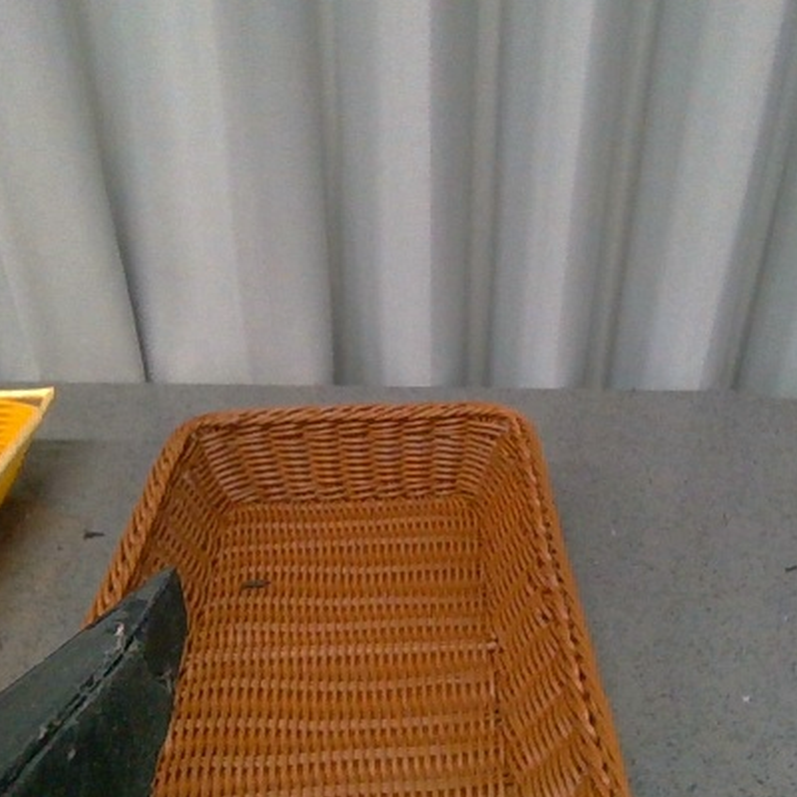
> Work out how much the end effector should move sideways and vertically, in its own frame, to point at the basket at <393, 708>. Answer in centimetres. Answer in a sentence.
The gripper should go 2.8 cm left and 25.8 cm down.
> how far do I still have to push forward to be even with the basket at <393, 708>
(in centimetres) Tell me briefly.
Approximately 19.3 cm.
